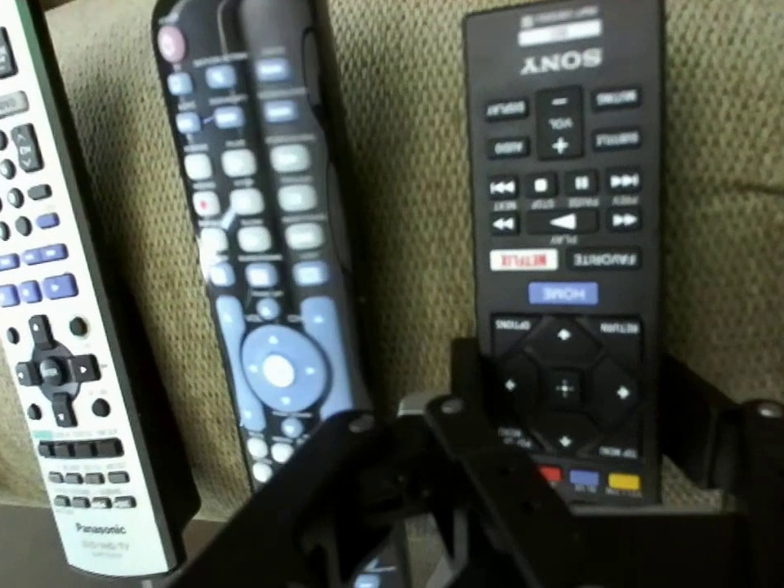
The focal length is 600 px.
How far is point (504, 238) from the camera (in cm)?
14.2
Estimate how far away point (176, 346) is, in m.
0.208
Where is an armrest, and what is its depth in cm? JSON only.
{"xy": [765, 246], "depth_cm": 14.2}
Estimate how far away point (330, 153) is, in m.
0.142
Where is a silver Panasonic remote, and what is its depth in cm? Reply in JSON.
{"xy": [73, 327], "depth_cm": 19.6}
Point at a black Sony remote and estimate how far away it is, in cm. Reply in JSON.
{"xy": [562, 162], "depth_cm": 13.5}
